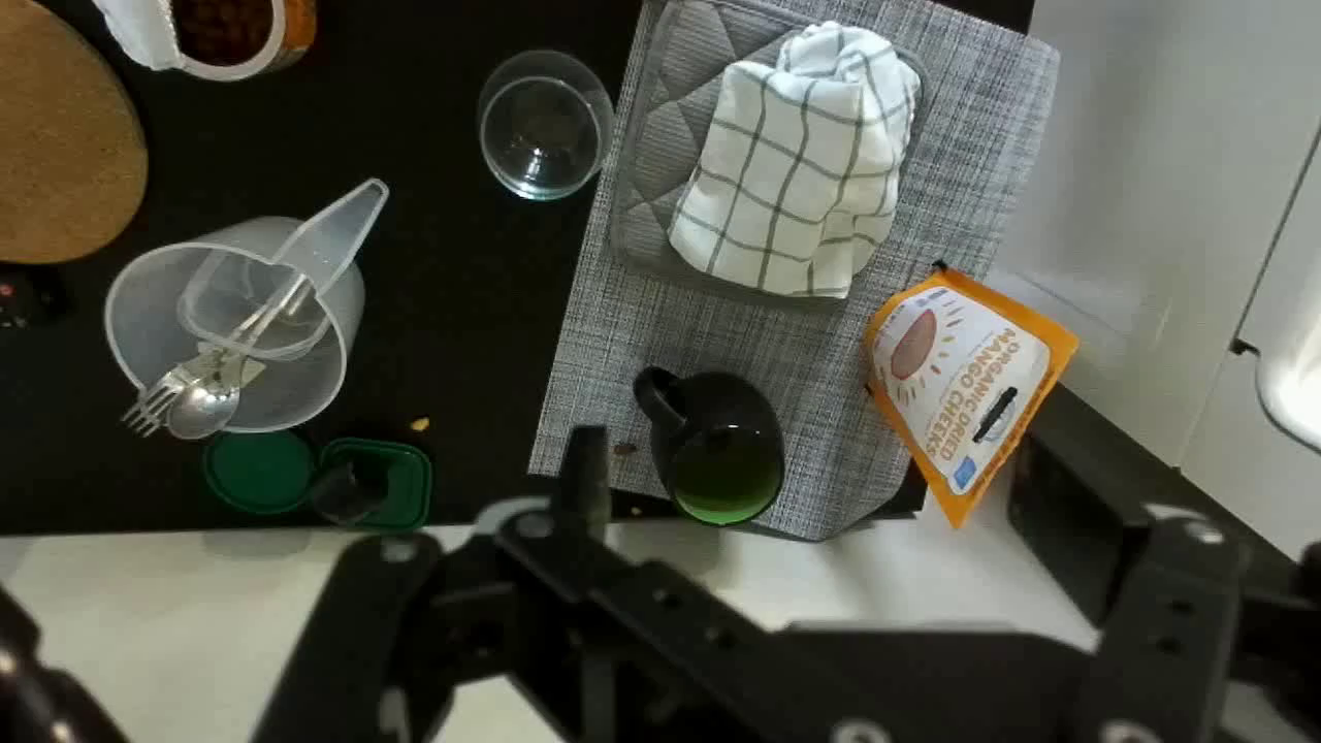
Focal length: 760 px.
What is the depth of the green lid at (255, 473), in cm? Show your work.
Real size ≈ 8.6 cm
Opposite edges: (206, 475), (312, 471)
Size in the image = √((312 - 206)² + (475 - 471)²) = 106 px
Depth = focal length × real size / size in the image = 760 × 8.6 / 106 = 61.7 cm
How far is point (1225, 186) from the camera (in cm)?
51.9
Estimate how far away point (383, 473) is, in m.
0.632
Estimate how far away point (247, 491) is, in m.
0.642
